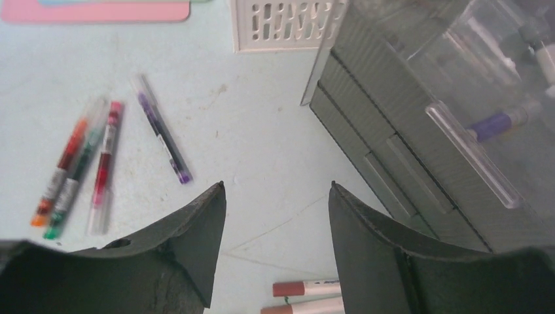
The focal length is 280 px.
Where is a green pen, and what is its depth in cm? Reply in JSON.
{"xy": [68, 193], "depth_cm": 27.7}
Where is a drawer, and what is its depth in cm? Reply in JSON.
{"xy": [353, 103], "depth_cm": 24.1}
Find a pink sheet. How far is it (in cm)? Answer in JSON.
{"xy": [21, 16], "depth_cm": 33.4}
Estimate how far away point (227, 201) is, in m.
0.30
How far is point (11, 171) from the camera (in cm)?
28.6
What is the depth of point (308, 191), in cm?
30.5
